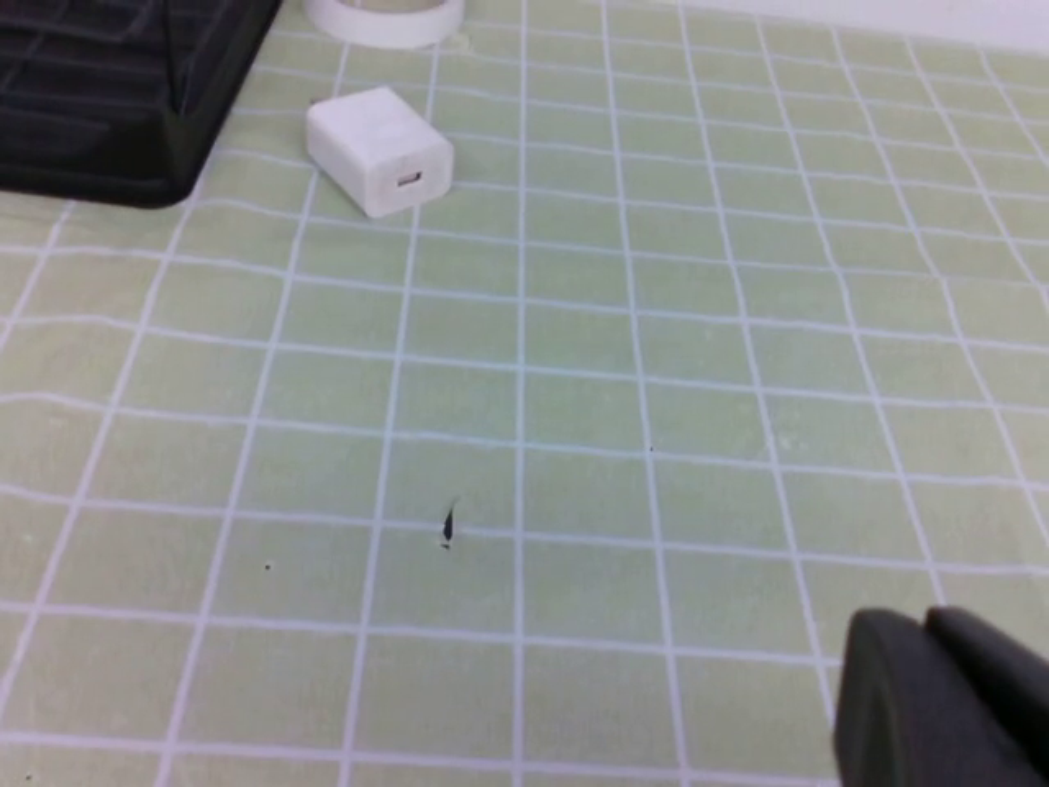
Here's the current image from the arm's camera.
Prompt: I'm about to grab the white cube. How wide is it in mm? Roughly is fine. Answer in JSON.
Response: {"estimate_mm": 63}

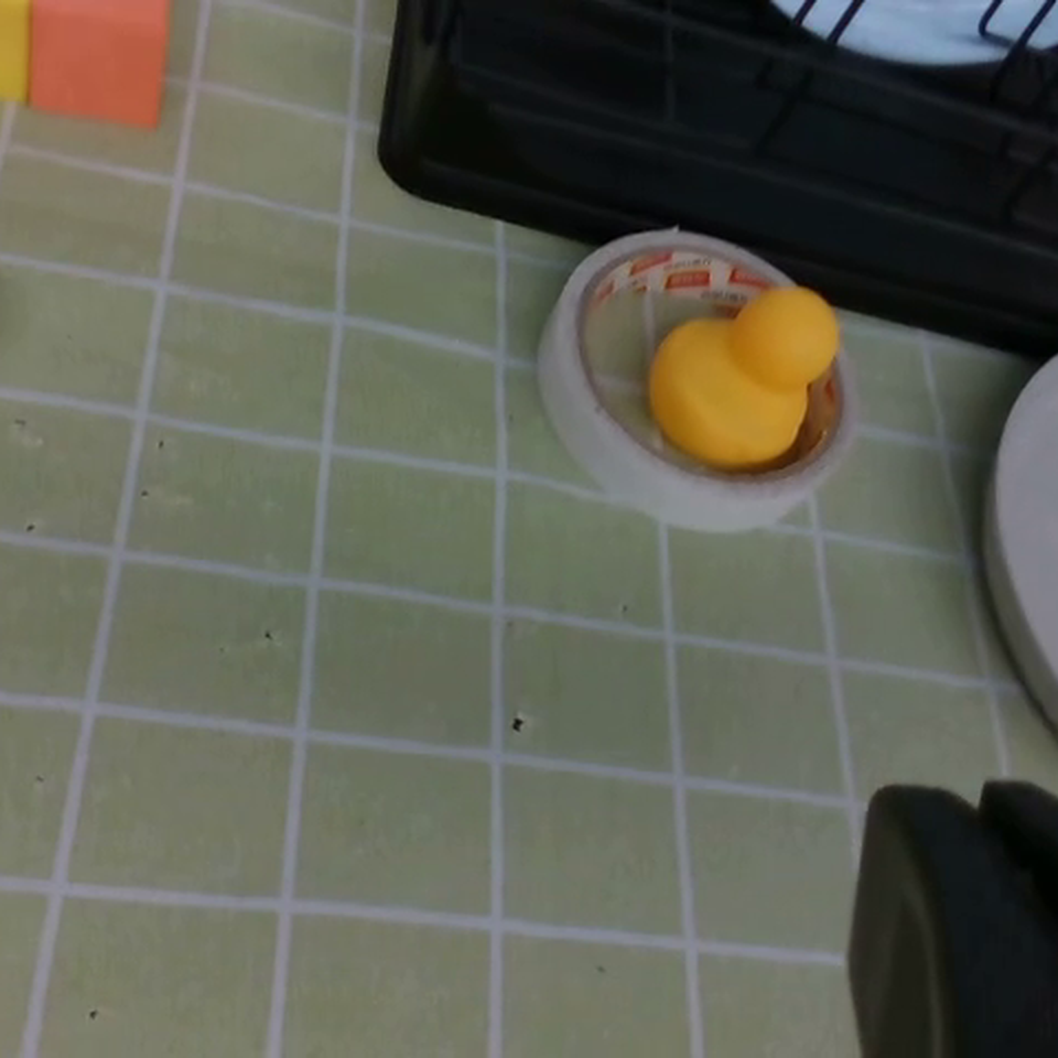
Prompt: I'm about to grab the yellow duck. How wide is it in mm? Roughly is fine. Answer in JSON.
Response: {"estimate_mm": 45}

